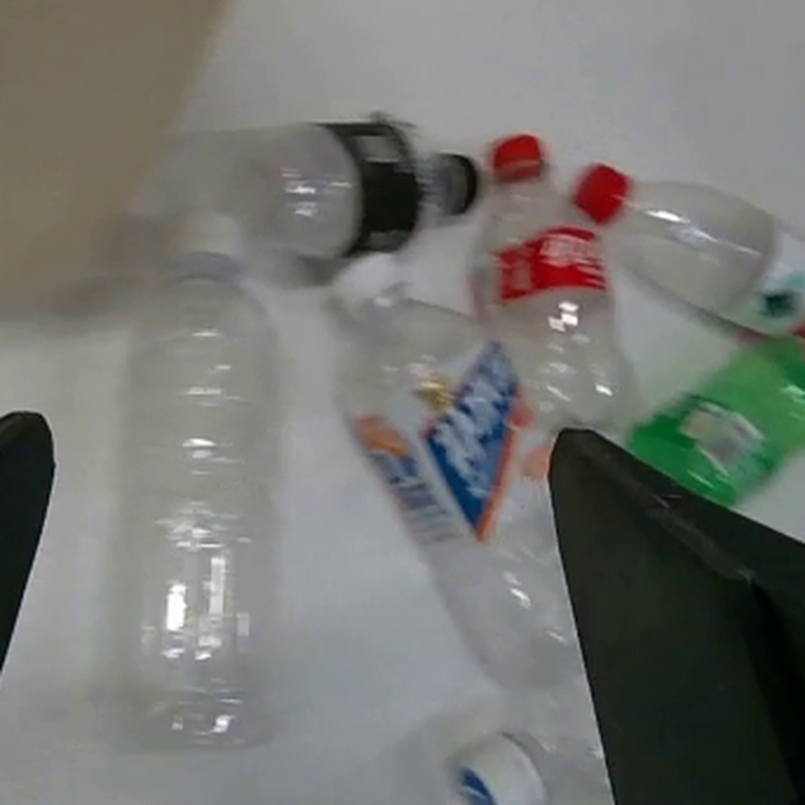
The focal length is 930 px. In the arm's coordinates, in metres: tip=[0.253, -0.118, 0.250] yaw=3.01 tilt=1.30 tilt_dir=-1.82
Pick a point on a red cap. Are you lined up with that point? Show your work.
Red cap: pixel (517, 160)
Where the gripper would land if lowered vertically: (85, 596)
Error right in the picture ~ 0.193 m
Error up in the picture ~ 0.226 m
Picture right, in the arm's axes = (cos(yaw), sin(yaw)) = (cos(3.01), sin(3.01)) = (-0.991, 0.131)
Picture up, in the arm's axes = (-sin(yaw), cos(yaw)) = (-0.131, -0.991)
Move = error right * picture right + error up * picture up = 0.193 * (-0.991, 0.131) + 0.226 * (-0.131, -0.991) = (-0.221, -0.199) m
New position = tip + move = (0.253, -0.118) + (-0.221, -0.199) = (0.032, -0.317) m
Distance to move = sqrt((-0.221)**2 + (-0.199)**2) = 0.297 m
Lined up (within 0.02 m)? 0.297 >= 0.02, so no
